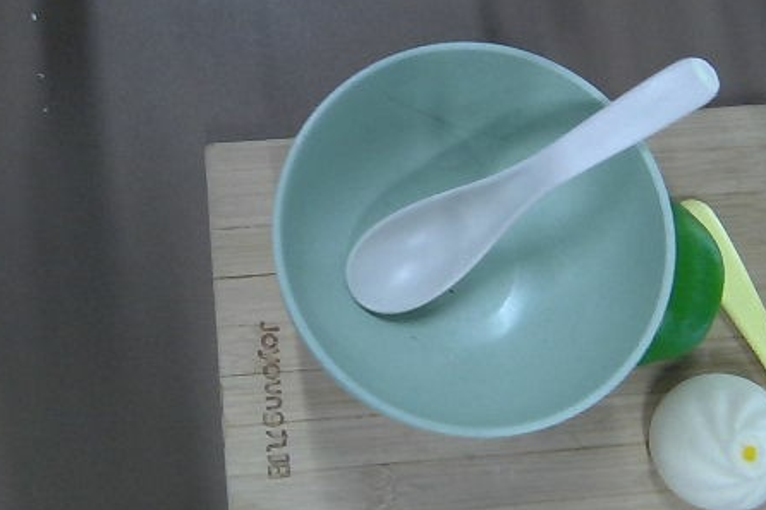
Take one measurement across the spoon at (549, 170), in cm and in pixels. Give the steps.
Physical size ≈ 14.9 cm
Edges: (352, 294), (713, 68)
Apparent size = √((713 - 352)² + (294 - 68)²) = 426 px
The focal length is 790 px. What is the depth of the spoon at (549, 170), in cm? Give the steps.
Depth = focal length × physical size / apparent size = 790 × 14.9 / 426 = 27.6 cm
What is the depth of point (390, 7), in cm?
39.5
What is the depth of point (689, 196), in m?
0.378
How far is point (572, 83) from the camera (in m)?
0.277
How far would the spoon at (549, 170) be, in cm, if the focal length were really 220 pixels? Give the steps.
Depth = focal length × physical size / apparent size = 220 × 14.9 / 426 = 7.7 cm
